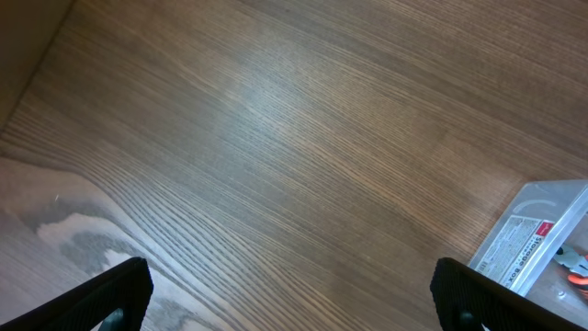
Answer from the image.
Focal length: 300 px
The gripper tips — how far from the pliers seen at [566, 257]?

~34.4 centimetres

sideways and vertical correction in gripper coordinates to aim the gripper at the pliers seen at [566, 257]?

right 27.3 centimetres, then down 14.0 centimetres

